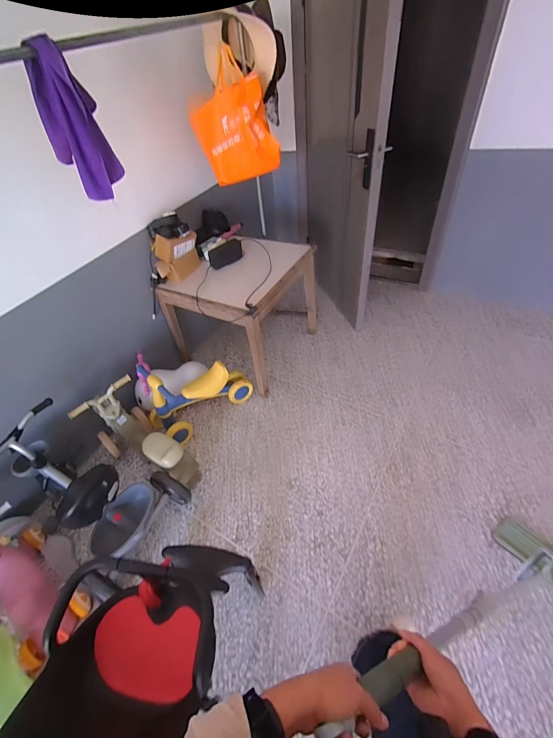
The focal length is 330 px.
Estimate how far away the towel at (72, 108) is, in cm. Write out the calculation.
Edges: (33, 35), (105, 201)
Real size ~ 53.5 cm
Size in pixels = sqrt((105 - 33)**2 + (201 - 35)**2) = 181 px
Distance from the camera = focal length * real size / size in pixels = 330 * 53.5 / 181 = 97.5 cm
